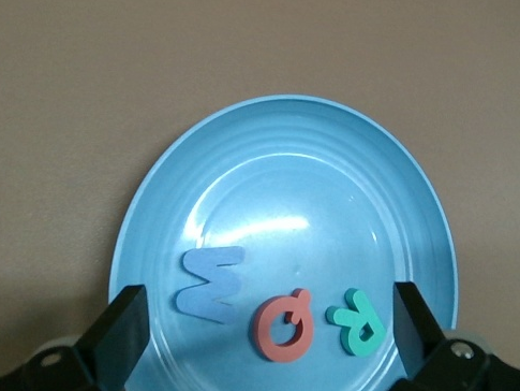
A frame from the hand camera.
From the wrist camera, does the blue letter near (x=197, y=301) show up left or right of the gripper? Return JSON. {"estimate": "left"}
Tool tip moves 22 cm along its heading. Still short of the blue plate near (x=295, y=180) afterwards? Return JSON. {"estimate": false}
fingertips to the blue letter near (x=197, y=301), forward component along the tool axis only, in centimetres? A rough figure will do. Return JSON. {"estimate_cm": 4}
